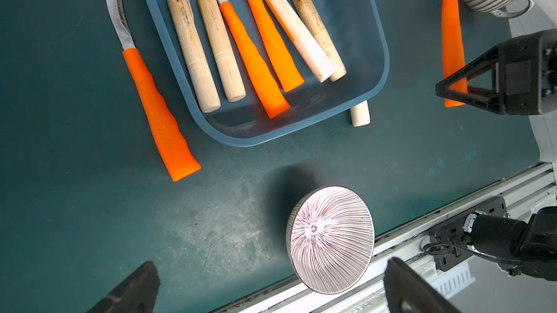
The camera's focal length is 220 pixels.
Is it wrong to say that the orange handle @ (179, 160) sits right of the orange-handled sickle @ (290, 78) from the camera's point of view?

Yes.

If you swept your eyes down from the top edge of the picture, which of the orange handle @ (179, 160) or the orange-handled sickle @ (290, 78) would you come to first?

The orange-handled sickle.

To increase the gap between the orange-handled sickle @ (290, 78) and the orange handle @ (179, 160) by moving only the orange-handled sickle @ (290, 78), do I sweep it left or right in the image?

Right.

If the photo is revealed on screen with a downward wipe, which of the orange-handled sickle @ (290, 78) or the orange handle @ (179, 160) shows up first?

The orange-handled sickle.

